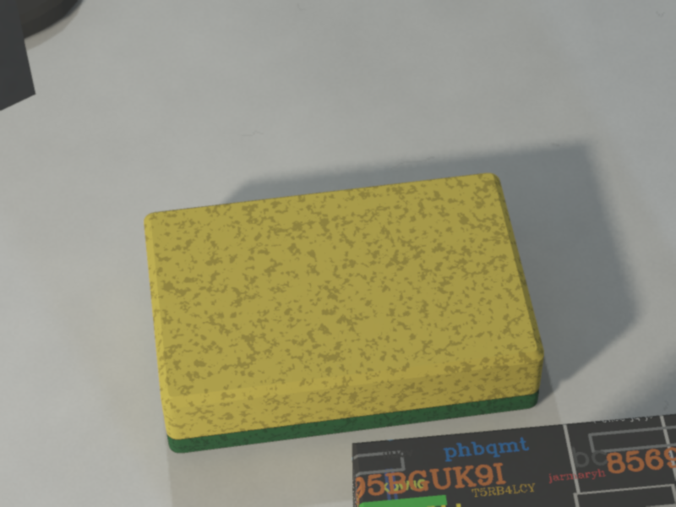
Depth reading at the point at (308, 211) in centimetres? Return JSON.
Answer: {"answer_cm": 47.3}
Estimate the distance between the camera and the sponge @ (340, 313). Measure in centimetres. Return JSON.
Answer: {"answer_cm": 45.3}
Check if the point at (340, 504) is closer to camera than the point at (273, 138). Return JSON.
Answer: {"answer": true}
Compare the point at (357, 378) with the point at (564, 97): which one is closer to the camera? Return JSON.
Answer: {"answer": "point at (357, 378)"}
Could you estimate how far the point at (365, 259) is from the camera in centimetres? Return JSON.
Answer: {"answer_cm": 46.3}
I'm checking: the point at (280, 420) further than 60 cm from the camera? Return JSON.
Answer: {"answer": false}
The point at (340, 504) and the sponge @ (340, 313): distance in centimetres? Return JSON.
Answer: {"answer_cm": 4.8}
